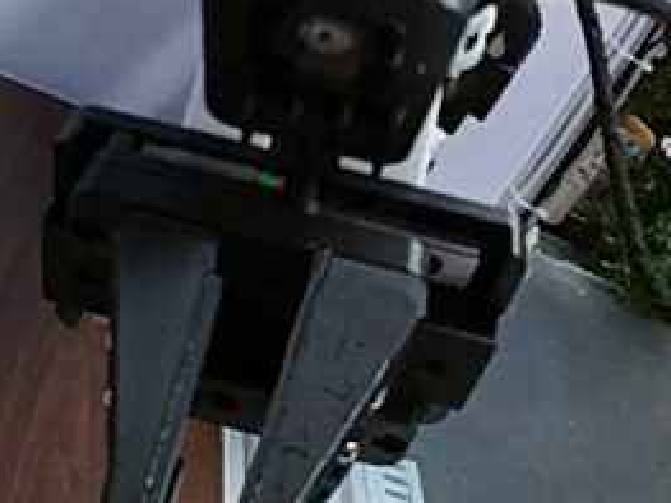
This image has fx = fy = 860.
Where along the depth axis is the spot at pixel (162, 491), counting from the camera in millimetres?
Roughly 139mm.

Kindly provide the distance between the spot at pixel (162, 491) and the spot at pixel (361, 289). In millimetres, please.
Roughly 49mm.

Given the spot at pixel (82, 499) and the spot at pixel (649, 223), return the one closer to the camera.
The spot at pixel (82, 499).

Estimate depth: the spot at pixel (498, 139). In millimetres, please.
Roughly 789mm.

What's the distance between the spot at pixel (197, 351) and the spot at pixel (246, 202) in millimetres?
Roughly 31mm.

